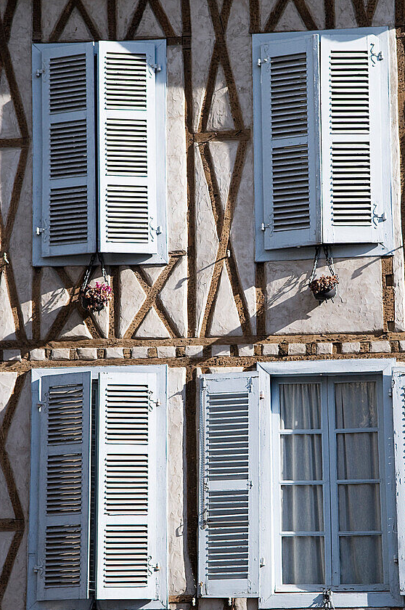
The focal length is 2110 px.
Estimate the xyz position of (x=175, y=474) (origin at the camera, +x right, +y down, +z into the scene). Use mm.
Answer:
(-202, 1257, 15659)

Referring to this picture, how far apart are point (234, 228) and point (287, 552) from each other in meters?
2.52

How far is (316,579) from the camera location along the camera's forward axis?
15475 millimetres

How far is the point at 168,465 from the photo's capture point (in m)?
15.7

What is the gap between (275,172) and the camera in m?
16.2

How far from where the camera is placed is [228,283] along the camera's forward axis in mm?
16096

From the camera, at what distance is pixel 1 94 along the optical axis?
55.2ft

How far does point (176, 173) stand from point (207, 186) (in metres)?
0.27

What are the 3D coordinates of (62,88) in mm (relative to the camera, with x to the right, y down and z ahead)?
(-1095, -1693, 16597)

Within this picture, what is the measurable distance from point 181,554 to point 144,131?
131 inches

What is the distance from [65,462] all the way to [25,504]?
0.47 meters

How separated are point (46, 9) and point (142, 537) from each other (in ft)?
14.6

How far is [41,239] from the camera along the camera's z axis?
16364 mm

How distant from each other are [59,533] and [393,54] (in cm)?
450

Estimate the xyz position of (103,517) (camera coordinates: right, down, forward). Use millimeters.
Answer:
(-717, 1536, 15269)

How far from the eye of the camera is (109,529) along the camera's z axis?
15.3 metres

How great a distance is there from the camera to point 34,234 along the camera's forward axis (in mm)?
16381

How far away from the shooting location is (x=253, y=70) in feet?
54.1
